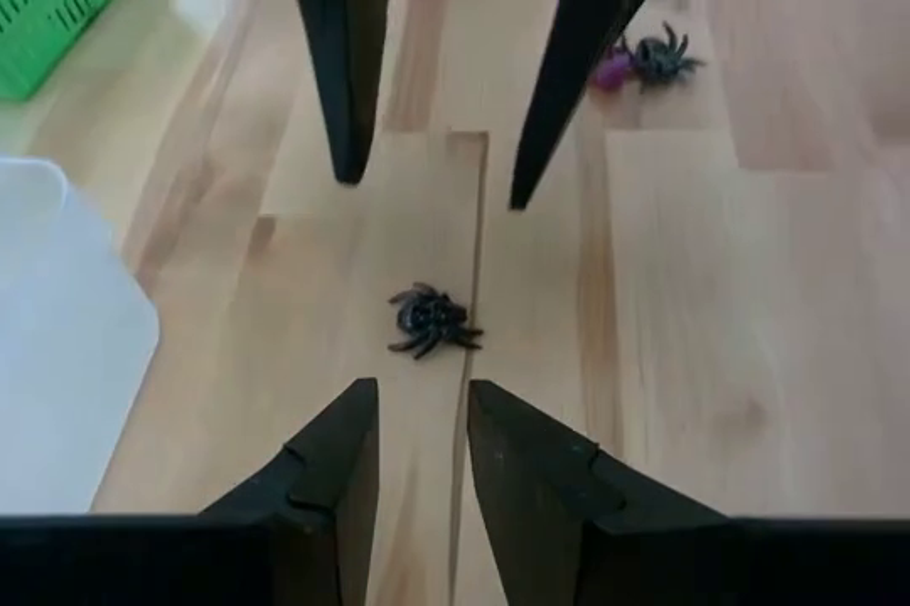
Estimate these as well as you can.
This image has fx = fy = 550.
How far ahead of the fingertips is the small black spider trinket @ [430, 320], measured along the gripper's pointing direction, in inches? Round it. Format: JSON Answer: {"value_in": 3}
